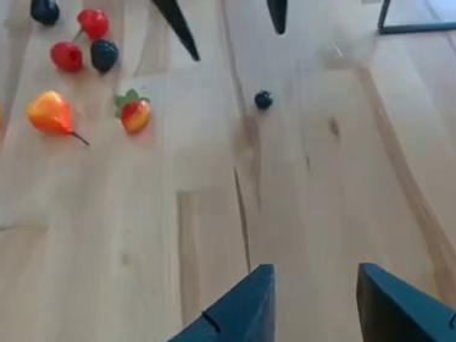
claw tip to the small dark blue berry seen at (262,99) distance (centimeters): 24.6
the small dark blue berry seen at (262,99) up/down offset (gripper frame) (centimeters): up 3.1
